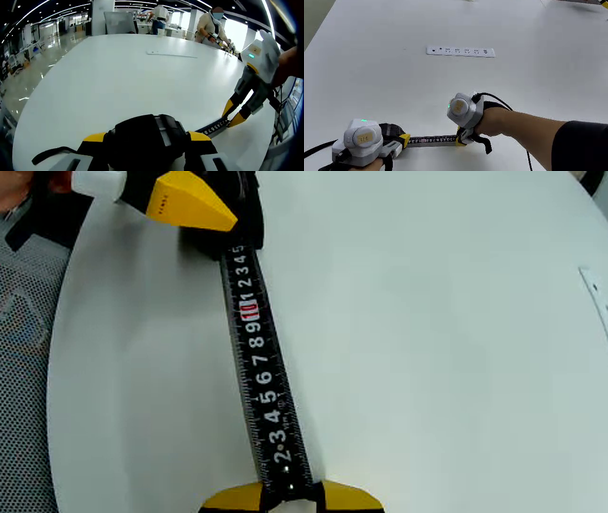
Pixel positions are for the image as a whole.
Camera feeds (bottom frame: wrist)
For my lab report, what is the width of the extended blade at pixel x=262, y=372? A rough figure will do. about 0.02 m
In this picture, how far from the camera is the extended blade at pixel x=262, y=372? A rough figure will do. about 0.12 m
